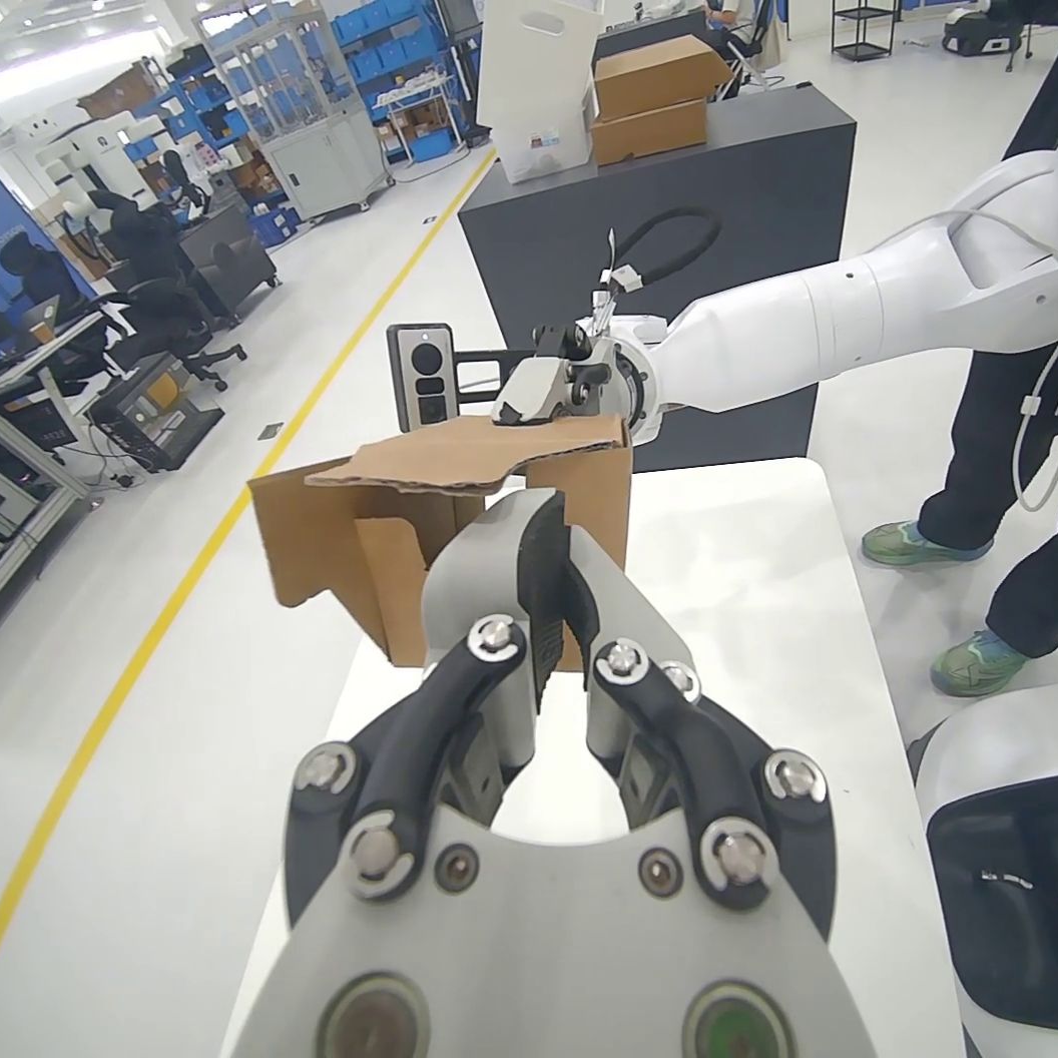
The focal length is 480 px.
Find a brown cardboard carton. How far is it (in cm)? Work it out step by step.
Position in the image: (659, 75)
Edges: (596, 90), (723, 60)
Apparent size = √((723 − 596)² + (90 − 60)²) = 130 px
Physical size ≈ 22.1 cm
Distance from the camera = focal length × physical size / apparent size = 480 × 22.1 / 130 = 81.6 cm
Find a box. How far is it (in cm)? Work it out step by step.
Position in the image: (673, 126)
Edges: (592, 144), (706, 120)
Apparent size = √((706 − 592)² + (144 − 120)²) = 116 px
Physical size ≈ 20.9 cm
Distance from the camera = focal length × physical size / apparent size = 480 × 20.9 / 116 = 86.5 cm
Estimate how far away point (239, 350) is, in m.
3.094
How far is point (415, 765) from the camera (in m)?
0.078
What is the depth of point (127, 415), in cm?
225.9
